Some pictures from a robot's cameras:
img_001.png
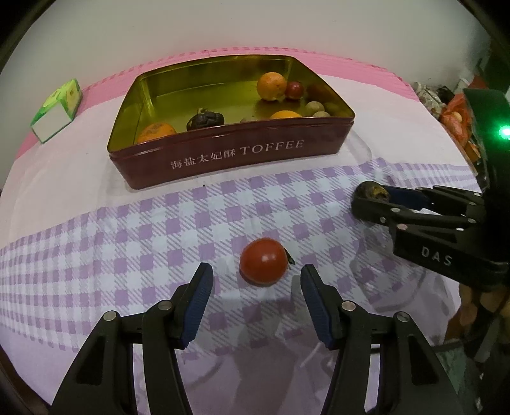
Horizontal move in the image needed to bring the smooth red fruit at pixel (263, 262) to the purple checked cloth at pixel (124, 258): left.
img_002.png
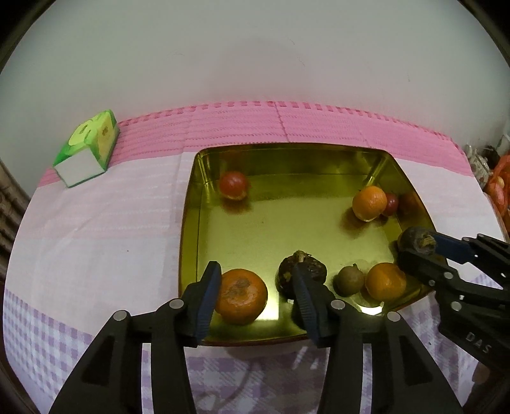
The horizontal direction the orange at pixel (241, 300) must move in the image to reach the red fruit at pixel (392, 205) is right.
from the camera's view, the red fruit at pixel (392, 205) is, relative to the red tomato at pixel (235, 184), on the right.
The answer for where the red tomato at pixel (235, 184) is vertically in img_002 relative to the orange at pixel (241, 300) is up.
